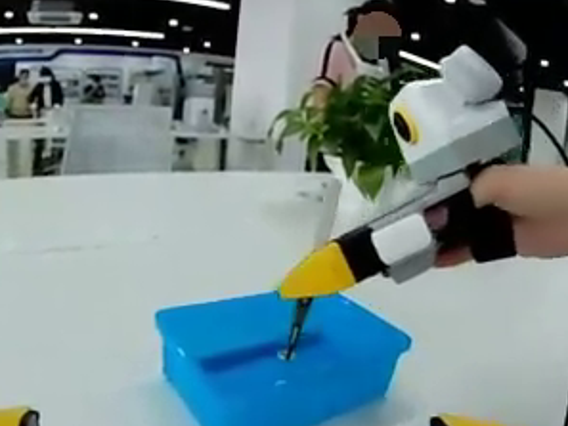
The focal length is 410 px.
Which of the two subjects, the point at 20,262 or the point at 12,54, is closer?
the point at 20,262

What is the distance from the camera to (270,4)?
10.205 ft

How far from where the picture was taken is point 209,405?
0.22 m

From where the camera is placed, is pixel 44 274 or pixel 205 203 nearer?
pixel 44 274

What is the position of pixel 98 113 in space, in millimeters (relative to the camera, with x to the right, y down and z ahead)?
(-776, -428, 1547)

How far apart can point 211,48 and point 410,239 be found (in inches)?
204.66

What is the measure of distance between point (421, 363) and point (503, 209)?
199 mm

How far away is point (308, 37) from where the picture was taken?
9.767ft

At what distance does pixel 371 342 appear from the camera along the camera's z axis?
1.087 ft

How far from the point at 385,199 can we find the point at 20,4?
531.6cm

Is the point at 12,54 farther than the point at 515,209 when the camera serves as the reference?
Yes

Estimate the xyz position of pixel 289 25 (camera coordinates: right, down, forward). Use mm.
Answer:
(73, -1456, 2914)

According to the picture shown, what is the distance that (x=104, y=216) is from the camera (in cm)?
69.5

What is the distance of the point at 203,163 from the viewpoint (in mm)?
3871

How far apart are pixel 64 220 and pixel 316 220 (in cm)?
49.1

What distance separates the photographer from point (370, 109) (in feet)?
2.48

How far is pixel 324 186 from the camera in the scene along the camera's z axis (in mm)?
1233

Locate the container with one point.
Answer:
[276, 365]
